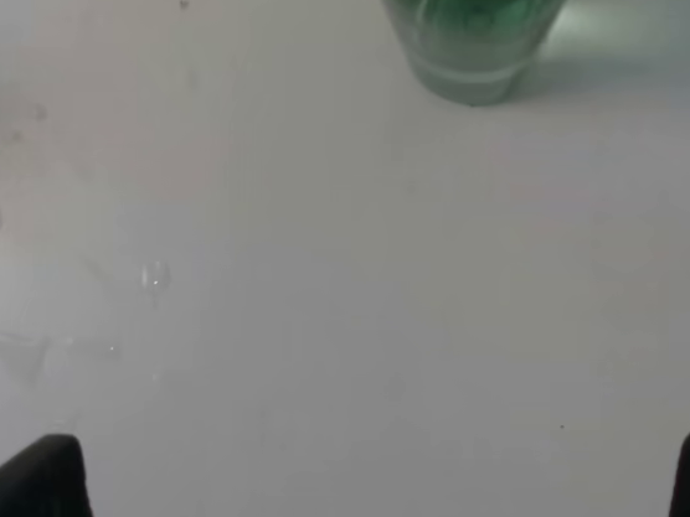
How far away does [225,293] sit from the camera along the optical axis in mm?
395

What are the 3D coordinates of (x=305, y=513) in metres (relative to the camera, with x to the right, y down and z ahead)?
(-0.020, 0.132, 0.392)

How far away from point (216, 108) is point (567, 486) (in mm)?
260

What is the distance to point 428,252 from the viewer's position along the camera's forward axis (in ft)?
1.24

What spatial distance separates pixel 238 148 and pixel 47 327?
0.465 ft

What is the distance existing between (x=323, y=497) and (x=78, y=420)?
0.14m

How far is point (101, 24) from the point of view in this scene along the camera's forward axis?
0.40 m

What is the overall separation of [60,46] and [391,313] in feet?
0.74

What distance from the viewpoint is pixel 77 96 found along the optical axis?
406 mm

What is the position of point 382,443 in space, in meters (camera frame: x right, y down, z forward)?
(0.019, 0.094, 0.385)

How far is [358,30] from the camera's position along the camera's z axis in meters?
0.38

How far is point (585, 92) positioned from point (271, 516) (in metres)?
0.27

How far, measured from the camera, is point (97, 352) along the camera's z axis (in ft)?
1.33

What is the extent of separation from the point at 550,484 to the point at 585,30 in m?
0.22

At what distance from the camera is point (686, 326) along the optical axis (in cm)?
36.2

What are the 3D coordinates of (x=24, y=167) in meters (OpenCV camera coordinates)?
(-0.172, -0.049, 0.411)

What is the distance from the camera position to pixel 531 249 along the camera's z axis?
37.2 centimetres

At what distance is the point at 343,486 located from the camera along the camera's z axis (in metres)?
0.39
